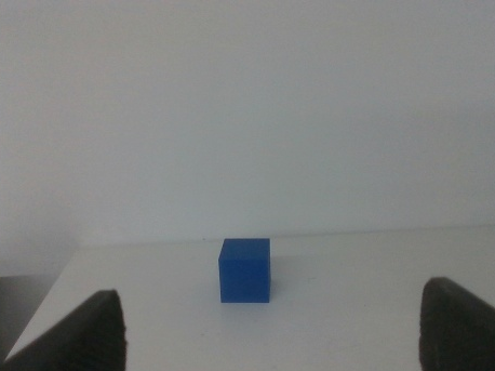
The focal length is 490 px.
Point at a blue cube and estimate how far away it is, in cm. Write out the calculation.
Location: (244, 254)
Opposite edges: (244, 239), (244, 302)
Span in pixels = 302 - 239 = 63 px
True span: about 6.7 cm
Distance from the camera = focal length * true span / span in pixels = 490 * 6.7 / 63 = 52.1 cm
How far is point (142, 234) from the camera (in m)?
0.665
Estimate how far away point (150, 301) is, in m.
0.533
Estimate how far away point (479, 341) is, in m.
0.090
